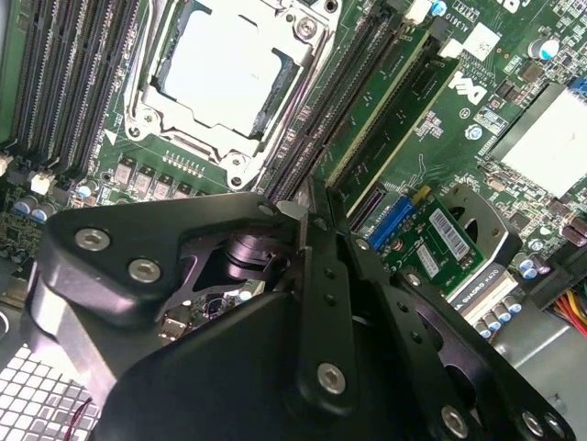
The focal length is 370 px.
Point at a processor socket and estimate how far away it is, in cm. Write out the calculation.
Location: (233, 69)
Endpoints: (156, 31), (301, 102)
Size in pixels = sqrt((301 - 156)^2 + (102 - 31)^2) = 161 px
Physical size: about 7.0 cm
Depth = focal length * physical size / size in pixels = 370 * 7.0 / 161 = 16.1 cm
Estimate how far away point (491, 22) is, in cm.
15.8
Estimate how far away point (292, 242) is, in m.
0.122
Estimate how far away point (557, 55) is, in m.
0.165
